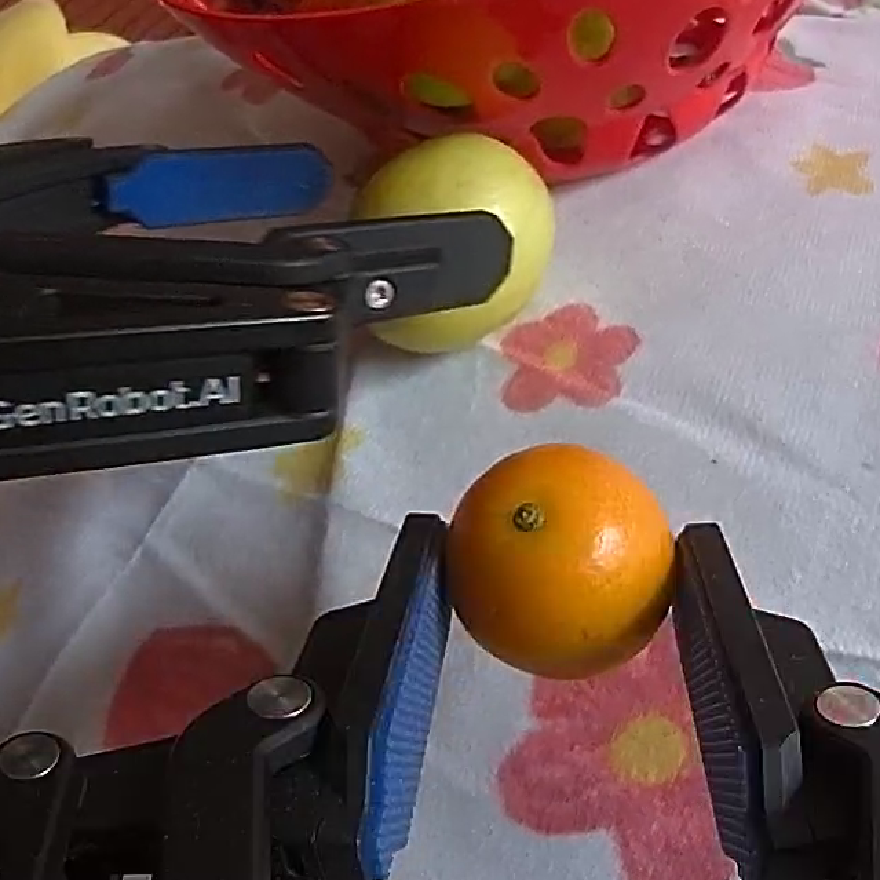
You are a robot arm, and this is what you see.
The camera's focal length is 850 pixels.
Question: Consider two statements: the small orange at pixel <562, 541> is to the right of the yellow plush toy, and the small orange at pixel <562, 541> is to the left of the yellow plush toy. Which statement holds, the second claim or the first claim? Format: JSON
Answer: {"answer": "the first claim"}

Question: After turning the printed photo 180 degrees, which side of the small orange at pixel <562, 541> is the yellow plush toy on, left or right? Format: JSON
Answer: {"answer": "right"}

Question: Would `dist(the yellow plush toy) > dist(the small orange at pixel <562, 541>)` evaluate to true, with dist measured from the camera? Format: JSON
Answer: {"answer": "yes"}

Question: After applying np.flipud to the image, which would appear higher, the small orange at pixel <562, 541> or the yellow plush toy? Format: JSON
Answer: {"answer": "the small orange"}

